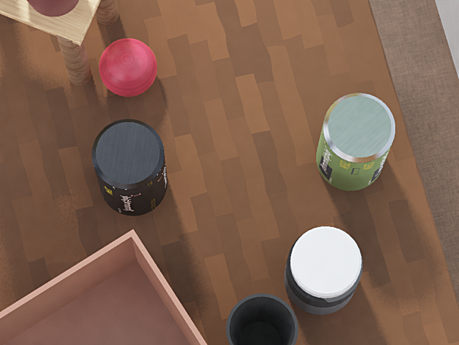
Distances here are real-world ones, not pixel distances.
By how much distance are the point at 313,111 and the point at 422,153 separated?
0.970 metres

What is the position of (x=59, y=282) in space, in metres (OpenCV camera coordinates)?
(-0.152, 0.098, 1.545)

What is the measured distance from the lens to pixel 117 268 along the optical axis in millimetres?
1646

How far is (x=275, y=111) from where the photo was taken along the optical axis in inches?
67.19

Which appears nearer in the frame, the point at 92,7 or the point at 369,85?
the point at 92,7

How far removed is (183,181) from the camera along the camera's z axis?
1689 millimetres

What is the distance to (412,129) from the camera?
2.662 meters

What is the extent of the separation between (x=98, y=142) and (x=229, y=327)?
0.205 m

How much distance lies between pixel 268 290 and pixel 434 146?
1040 mm

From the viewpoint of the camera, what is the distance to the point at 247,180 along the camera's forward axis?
66.54 inches

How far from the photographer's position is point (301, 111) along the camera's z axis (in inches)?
67.21

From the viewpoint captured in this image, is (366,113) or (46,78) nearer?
(366,113)

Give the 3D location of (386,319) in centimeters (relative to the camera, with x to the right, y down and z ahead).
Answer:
(15.1, 14.1, 165.9)

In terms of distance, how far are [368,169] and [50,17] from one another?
12.78 inches

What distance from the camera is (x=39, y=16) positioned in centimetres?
157.8

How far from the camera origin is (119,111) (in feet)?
5.595
